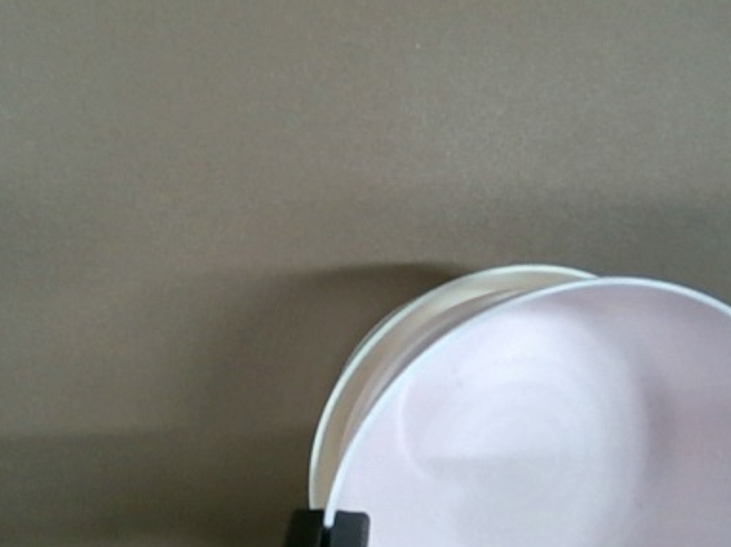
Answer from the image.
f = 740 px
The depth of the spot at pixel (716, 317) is 17.2 cm.
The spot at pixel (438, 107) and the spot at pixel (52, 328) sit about 13.3 cm from each other.
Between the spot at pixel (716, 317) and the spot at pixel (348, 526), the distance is 9.8 cm.
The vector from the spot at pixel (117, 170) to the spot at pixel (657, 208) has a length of 17.1 cm.
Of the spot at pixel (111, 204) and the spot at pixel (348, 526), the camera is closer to the spot at pixel (348, 526).
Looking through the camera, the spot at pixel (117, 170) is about 21.6 cm away.
